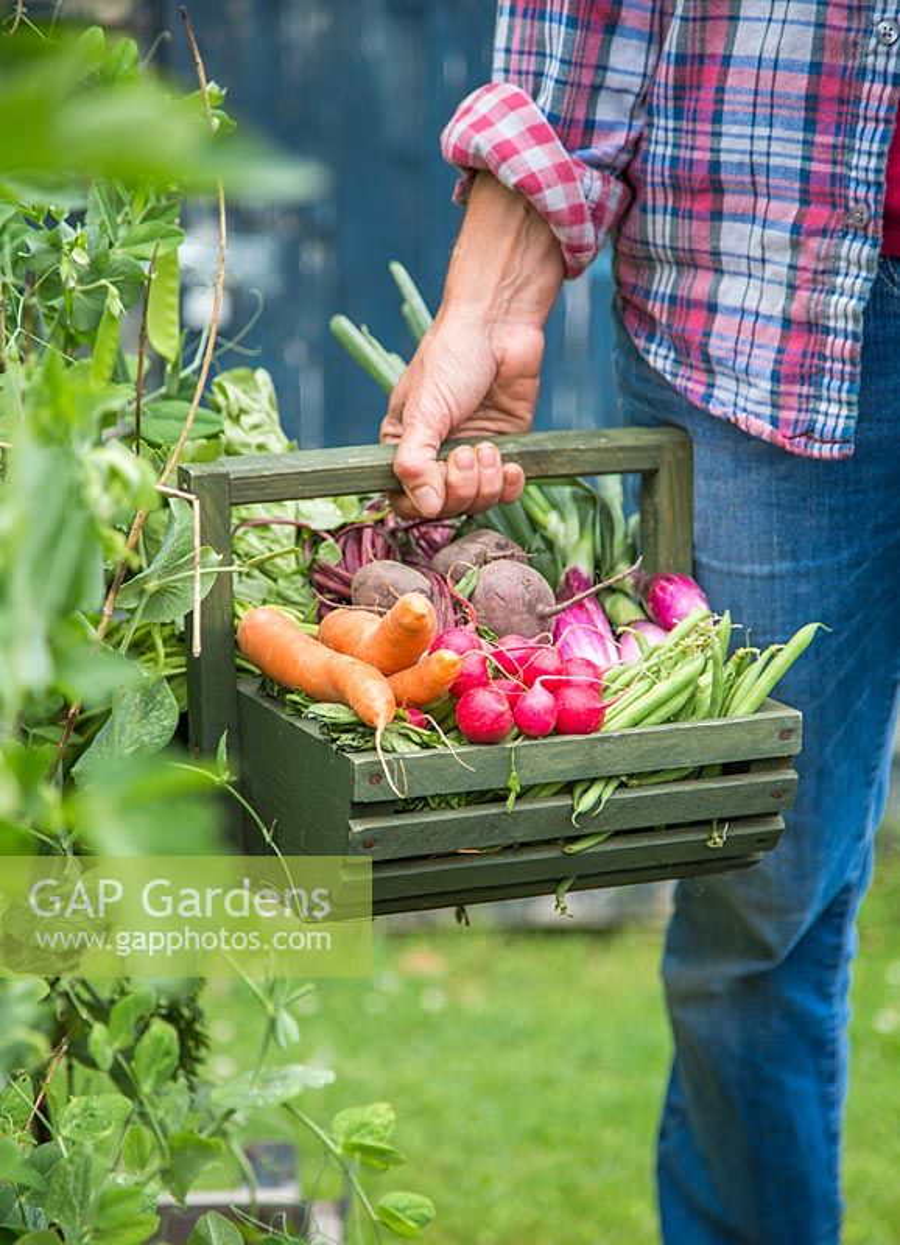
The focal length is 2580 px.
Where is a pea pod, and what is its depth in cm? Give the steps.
Pixel: (164, 307)
Opposite edges: (164, 251), (164, 358)
Size in pixels = 358 - 251 = 107 px
Actual size ≈ 7.3 cm
Depth = focal length * actual size / size in pixels = 2580 * 7.3 / 107 = 176.0 cm
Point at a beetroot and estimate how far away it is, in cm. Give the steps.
Pixel: (475, 553)
Opposite edges: (432, 564), (519, 545)
Size in pixels = sqrt((519 - 432)^2 + (564 - 545)^2) = 89 px
Actual size ≈ 6.1 cm
Depth = focal length * actual size / size in pixels = 2580 * 6.1 / 89 = 176.8 cm
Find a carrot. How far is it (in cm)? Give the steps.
Pixel: (313, 666)
Opposite edges: (240, 623), (394, 713)
Size in pixels = sqrt((394 - 240)^2 + (713 - 623)^2) = 178 px
Actual size ≈ 11.3 cm
Depth = focal length * actual size / size in pixels = 2580 * 11.3 / 178 = 163.8 cm
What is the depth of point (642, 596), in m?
1.813
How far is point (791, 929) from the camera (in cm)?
196.9
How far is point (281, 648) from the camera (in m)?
1.656
